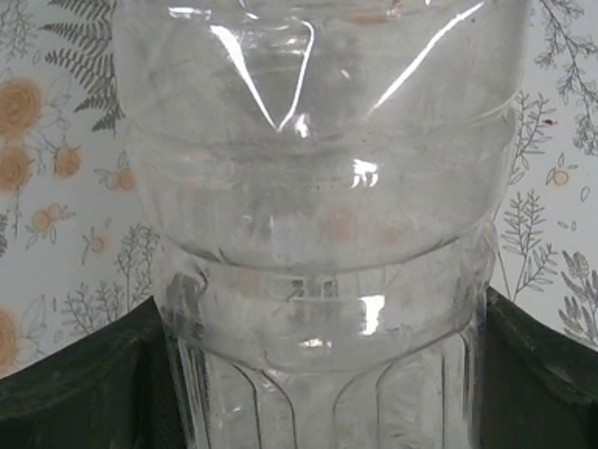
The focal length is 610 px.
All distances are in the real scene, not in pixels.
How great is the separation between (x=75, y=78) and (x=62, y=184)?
0.069 m

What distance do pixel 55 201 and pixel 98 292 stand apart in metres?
0.065

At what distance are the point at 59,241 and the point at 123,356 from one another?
0.982 ft

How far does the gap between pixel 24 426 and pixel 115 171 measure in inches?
12.65

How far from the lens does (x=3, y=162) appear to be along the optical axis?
392mm

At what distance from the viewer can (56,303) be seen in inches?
14.39

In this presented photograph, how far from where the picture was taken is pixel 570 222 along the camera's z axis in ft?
0.997

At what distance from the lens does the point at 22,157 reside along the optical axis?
389mm

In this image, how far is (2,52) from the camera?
40.7 centimetres

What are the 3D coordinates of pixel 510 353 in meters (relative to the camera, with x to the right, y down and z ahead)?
(0.035, 0.021, 0.100)

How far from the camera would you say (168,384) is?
115 mm

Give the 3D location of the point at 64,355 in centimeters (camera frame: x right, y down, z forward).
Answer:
(-3.7, 2.0, 9.8)

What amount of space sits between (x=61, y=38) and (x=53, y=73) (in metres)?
0.025

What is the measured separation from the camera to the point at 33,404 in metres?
0.075

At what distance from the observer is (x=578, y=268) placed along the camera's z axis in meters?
0.300

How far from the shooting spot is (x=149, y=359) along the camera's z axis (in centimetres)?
10.3

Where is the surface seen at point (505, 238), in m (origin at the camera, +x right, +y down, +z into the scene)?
(0.107, 0.007, 0.310)
